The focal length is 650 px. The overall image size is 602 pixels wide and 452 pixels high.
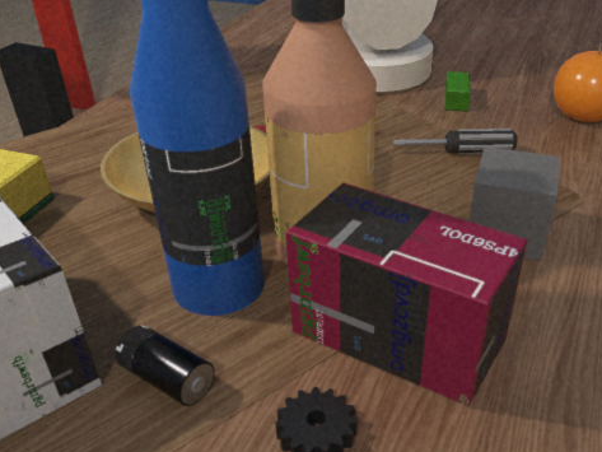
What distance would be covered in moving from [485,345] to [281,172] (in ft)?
0.54

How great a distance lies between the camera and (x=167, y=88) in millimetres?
333

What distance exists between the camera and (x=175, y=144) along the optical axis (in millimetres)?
346

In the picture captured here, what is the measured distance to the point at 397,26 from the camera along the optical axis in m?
0.65

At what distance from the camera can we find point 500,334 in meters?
0.36

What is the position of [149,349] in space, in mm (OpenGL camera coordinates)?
(-81, -67, -356)

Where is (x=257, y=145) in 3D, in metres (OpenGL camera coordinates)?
(-0.035, 0.066, -0.548)

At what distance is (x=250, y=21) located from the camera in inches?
34.75

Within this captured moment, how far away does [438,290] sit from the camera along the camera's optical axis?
1.028ft

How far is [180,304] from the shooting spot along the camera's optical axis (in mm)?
422

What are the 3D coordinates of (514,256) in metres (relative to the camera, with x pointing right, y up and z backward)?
(0.111, -0.016, -0.328)

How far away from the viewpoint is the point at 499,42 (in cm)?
80.4

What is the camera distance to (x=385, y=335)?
0.35m
